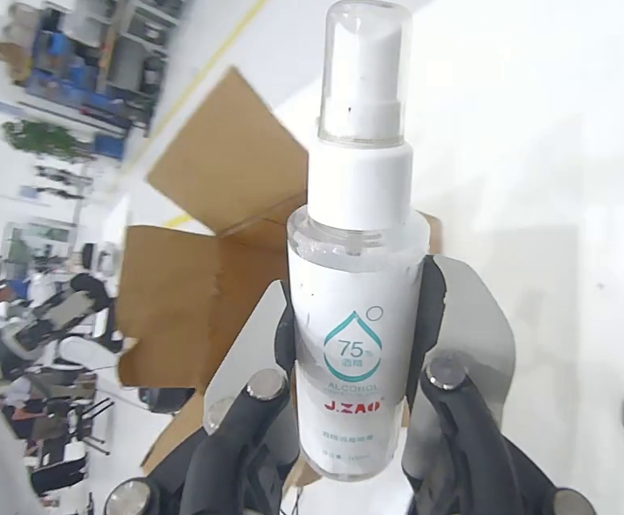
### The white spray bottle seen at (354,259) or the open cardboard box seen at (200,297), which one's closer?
the white spray bottle

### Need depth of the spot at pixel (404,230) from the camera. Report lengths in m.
0.099 meters

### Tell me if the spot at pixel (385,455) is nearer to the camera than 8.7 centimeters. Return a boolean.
false

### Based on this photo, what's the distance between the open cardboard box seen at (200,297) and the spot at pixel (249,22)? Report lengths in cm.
307.6 centimeters

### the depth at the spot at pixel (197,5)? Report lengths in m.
4.530 meters

